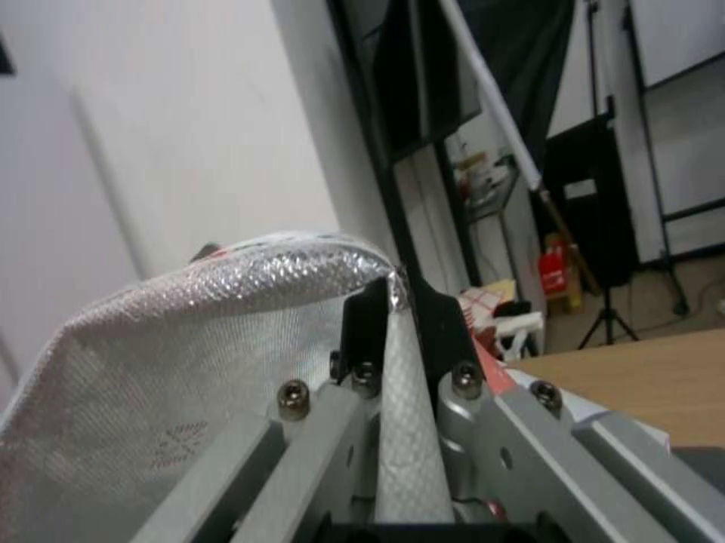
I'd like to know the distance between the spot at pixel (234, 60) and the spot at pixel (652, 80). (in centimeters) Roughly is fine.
It comes to 211 centimeters.

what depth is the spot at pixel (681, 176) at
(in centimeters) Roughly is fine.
Approximately 219 centimeters.

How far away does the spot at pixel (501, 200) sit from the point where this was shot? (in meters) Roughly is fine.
Its depth is about 1.79 meters.

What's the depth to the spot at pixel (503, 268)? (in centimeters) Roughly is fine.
Approximately 180 centimeters.

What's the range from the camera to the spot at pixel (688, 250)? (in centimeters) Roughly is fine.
I'd estimate 228 centimeters.

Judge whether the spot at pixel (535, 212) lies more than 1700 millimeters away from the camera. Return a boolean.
true

